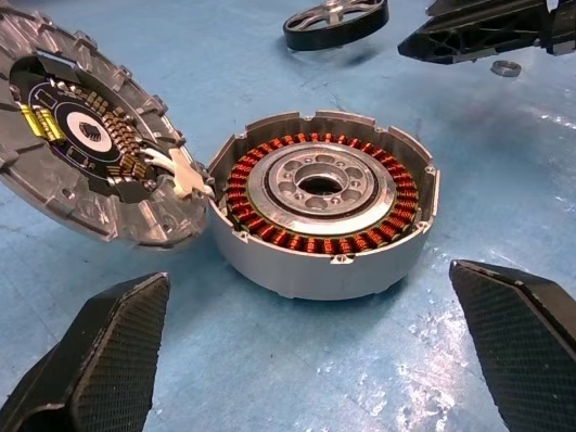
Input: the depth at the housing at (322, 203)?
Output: 166 millimetres.
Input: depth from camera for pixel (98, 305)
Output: 79 millimetres.
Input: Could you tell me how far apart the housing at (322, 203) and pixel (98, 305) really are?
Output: 103 millimetres.
